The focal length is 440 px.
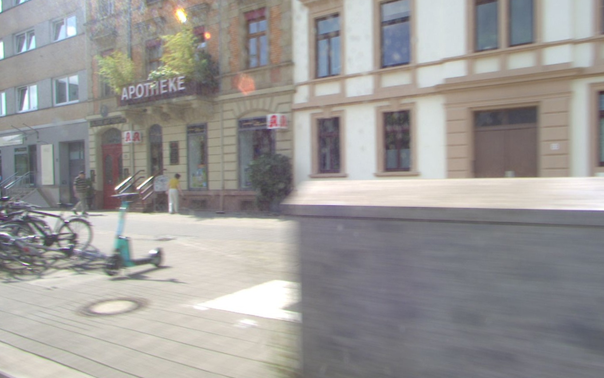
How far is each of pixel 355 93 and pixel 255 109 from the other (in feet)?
14.1

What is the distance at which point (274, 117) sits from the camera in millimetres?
15737

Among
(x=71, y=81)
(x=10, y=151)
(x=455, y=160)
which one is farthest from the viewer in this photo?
(x=10, y=151)

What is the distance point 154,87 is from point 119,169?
5866 mm

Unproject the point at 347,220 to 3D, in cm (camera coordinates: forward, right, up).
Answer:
(233, 25, -16)

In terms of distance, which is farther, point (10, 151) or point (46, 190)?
point (10, 151)

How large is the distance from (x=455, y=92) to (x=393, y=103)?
6.60 ft

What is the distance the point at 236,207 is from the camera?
58.2 ft

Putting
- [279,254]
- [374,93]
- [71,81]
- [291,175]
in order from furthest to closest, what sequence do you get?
[71,81] → [291,175] → [374,93] → [279,254]

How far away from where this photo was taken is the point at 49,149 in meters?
25.7

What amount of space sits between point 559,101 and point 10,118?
30.5 metres

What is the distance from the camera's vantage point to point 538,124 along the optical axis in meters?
11.8

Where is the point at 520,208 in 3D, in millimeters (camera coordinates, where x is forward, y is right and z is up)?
(1909, 985, -85)

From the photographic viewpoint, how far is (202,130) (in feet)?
62.2

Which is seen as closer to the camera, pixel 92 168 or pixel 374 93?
pixel 374 93

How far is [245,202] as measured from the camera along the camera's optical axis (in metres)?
17.7

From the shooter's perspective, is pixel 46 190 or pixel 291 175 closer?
pixel 291 175

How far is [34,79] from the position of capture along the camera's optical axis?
26660 mm

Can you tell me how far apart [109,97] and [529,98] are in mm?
18997

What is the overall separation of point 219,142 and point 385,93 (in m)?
7.57

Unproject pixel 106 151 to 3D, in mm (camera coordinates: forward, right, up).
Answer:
(23029, -10032, 1846)

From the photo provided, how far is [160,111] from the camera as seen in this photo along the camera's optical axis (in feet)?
64.0

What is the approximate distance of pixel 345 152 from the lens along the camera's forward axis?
49.2ft
